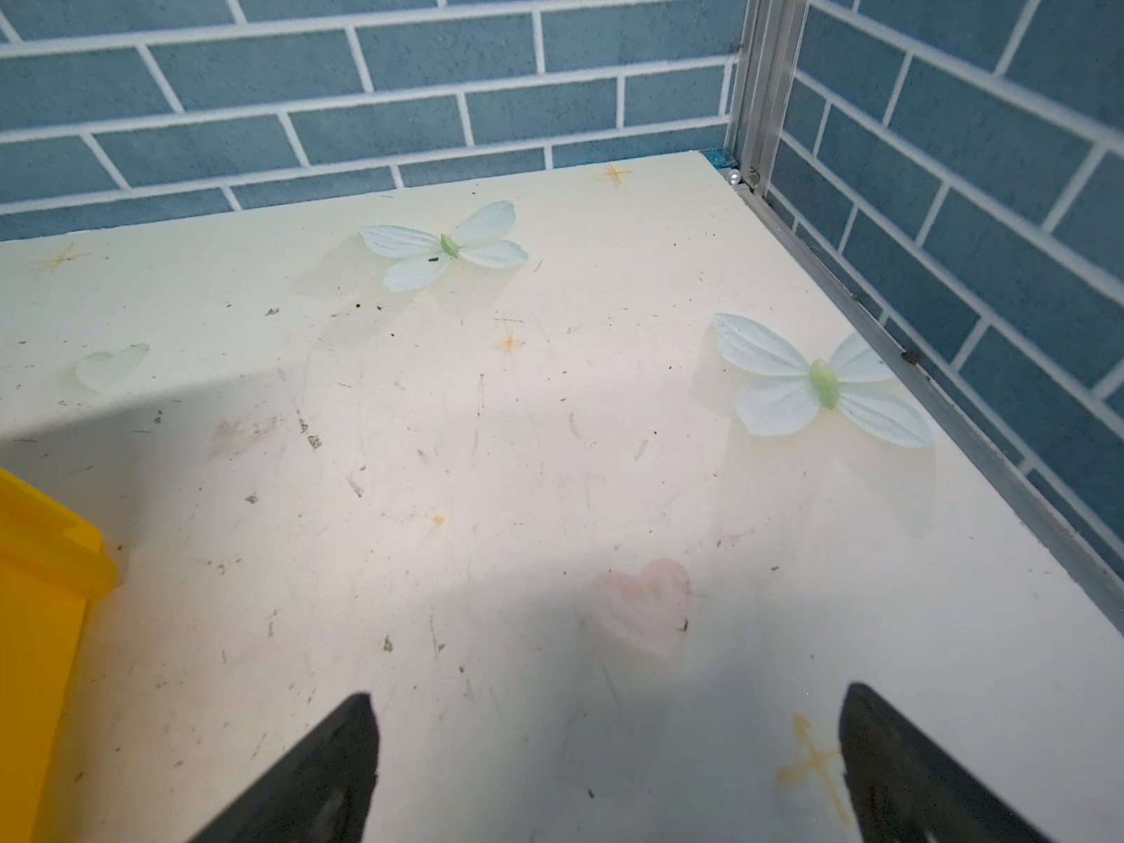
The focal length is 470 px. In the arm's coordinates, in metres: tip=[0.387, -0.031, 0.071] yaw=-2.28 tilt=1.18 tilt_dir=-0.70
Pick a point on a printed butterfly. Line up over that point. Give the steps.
Printed butterfly: at (820, 380)
Where the gripper would land: (596, 757)
Error right in the image ≈ 0.114 m
Error up in the image ≈ 0.149 m
Image right, in the arm's axes = (cos(yaw), sin(yaw)) = (cos(-2.28), sin(-2.28)) = (-0.651, -0.759)
Image up, in the arm's axes = (-sin(yaw), cos(yaw)) = (0.759, -0.651)
Move = error right × image right + error up × image up = 0.114 × (-0.651, -0.759) + 0.149 × (0.759, -0.651) = (0.039, -0.184) m
Goal = tip + move = (0.387, -0.031) + (0.039, -0.184) = (0.426, -0.215) m
Length of the move = √(0.039² + (-0.184)²) = 0.188 m
Already lined up (within 0.02 m)? 0.188 ≥ 0.02, so no
